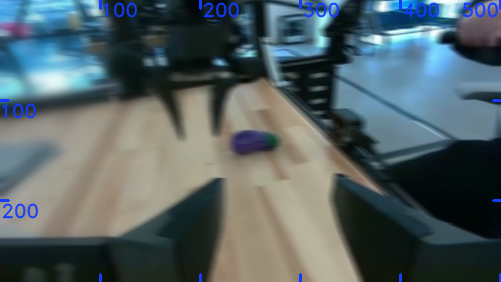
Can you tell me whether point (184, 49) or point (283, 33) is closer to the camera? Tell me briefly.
Point (184, 49) is closer to the camera.
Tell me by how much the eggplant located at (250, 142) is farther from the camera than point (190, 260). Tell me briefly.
by 33.1 cm
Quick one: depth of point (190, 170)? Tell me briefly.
38.5 cm, roughly.
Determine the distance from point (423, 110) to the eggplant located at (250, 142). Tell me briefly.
Just about 263.2 cm.
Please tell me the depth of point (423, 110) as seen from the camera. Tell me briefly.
242.8 cm.
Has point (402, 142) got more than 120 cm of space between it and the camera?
yes
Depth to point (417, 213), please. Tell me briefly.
Somewhere near 7.0 cm.
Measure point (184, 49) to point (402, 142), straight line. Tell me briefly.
Roughly 213.1 cm.
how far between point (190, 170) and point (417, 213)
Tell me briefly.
My estimate is 34.6 cm.
